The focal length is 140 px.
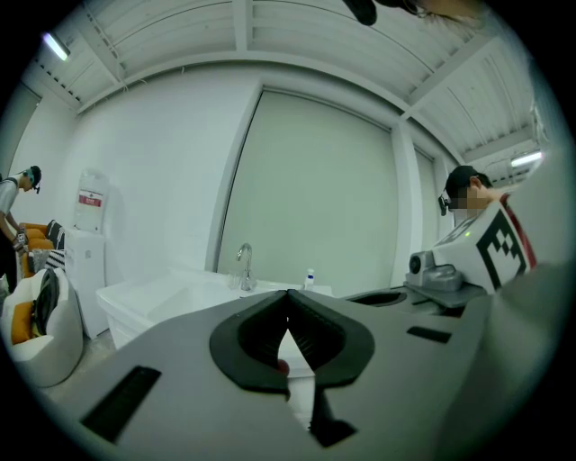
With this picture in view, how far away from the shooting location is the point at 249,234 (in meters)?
0.902

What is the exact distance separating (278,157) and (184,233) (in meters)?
0.853

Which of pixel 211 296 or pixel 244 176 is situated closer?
pixel 211 296

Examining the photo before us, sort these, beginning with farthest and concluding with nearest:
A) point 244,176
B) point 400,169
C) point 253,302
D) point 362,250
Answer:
point 400,169 > point 362,250 > point 244,176 > point 253,302

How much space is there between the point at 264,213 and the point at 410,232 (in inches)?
54.10

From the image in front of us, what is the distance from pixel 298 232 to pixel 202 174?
74.3 cm

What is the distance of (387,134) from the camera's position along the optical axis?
1306mm

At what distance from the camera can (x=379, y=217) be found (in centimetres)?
113.8

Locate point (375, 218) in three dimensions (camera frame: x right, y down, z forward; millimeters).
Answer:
(810, -87, 1127)

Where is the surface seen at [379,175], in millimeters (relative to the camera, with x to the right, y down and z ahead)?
(933, -539, 1187)

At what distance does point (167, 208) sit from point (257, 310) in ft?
3.146

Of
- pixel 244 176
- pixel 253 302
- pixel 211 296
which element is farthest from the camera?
pixel 244 176

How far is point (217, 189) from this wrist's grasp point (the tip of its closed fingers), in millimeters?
809

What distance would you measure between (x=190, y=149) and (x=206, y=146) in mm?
119

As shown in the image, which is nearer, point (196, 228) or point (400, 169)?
point (196, 228)

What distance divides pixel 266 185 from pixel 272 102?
905mm

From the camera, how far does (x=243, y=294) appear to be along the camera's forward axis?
624mm

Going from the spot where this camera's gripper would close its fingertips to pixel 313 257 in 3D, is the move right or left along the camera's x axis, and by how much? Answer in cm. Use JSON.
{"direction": "right", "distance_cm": 18.1}

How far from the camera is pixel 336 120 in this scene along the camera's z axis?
1.145 m

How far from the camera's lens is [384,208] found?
116.2cm

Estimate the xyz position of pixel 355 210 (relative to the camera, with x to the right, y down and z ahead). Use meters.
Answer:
(0.581, -0.150, 1.086)

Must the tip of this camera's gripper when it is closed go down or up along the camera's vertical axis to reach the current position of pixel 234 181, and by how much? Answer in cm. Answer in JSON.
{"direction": "up", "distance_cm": 38.7}

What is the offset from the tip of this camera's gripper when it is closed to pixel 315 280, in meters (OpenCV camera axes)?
(0.197, 0.342, 0.857)

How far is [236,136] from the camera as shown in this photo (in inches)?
31.60

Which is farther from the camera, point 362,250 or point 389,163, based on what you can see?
point 389,163

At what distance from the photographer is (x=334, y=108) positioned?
116.2cm

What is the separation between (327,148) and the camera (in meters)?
1.084
